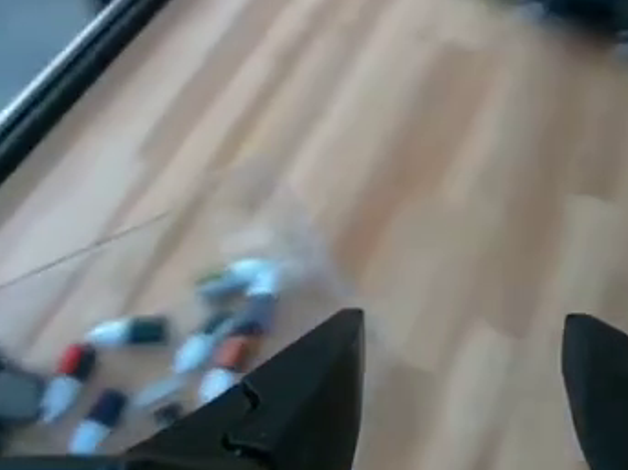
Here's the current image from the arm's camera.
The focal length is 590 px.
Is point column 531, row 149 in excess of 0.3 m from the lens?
Yep
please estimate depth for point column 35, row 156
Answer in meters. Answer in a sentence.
I'd estimate 0.495 m.
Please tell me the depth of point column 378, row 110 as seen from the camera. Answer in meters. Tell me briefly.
About 0.507 m.
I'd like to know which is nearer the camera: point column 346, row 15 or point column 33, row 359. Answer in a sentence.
Point column 33, row 359 is nearer.
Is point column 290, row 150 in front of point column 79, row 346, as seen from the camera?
Nope
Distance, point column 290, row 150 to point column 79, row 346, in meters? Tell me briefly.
roughly 0.206 m
